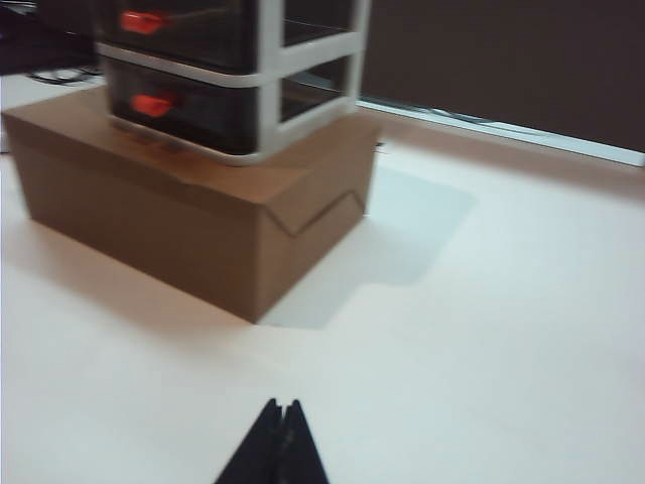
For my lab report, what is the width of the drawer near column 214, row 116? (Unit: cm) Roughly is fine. 4 cm
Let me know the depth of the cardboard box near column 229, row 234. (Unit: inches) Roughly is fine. 11 in
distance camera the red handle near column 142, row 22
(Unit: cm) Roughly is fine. 27 cm
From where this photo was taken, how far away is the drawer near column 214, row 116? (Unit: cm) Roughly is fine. 28 cm
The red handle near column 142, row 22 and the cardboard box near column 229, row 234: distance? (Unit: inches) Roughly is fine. 5 in
